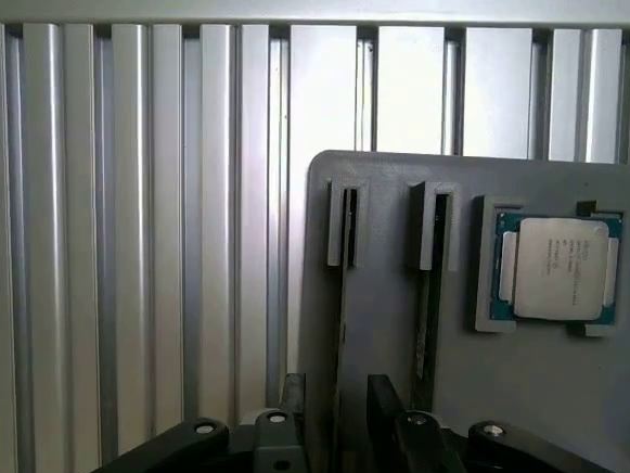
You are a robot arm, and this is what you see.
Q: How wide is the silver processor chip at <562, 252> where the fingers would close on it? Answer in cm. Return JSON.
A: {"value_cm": 3.7}
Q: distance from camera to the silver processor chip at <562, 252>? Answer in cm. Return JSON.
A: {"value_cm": 17.5}
